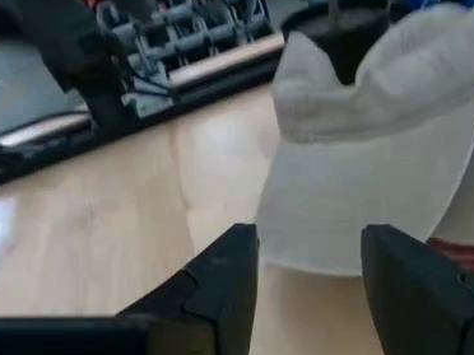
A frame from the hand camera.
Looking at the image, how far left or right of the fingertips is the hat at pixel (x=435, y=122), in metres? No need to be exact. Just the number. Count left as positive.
-0.08
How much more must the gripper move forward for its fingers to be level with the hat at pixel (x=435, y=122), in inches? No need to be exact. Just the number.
5
